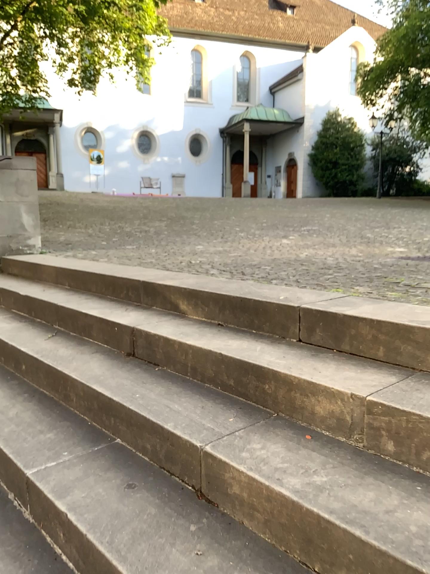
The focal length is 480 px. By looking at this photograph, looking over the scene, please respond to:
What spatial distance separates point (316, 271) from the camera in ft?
12.4

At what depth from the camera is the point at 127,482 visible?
145cm

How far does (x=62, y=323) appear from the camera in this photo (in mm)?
2855

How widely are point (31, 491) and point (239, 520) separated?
0.70 metres

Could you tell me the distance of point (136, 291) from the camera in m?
2.87

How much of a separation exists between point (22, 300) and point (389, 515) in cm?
296

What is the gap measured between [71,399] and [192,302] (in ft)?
2.45

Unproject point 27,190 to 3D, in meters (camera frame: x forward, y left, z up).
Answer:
(4.64, 1.81, 0.87)

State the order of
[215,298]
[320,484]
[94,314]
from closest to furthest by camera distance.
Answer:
[320,484]
[215,298]
[94,314]

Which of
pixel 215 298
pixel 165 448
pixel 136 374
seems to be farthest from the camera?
pixel 215 298

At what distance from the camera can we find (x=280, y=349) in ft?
5.94

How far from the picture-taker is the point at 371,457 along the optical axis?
1310 millimetres

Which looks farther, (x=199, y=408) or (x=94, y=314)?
(x=94, y=314)

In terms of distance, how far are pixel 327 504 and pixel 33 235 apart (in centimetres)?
419

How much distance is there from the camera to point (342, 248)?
458 cm

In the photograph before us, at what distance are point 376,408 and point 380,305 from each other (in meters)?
0.64

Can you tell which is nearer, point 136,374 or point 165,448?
point 165,448

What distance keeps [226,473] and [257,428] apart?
0.22 meters

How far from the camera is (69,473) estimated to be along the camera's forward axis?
150cm

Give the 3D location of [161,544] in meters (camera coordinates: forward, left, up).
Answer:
(1.17, 0.13, -0.64)

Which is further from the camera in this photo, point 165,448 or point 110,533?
point 165,448

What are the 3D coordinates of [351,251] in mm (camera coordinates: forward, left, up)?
(4473, -1282, 275)

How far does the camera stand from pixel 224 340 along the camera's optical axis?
193cm
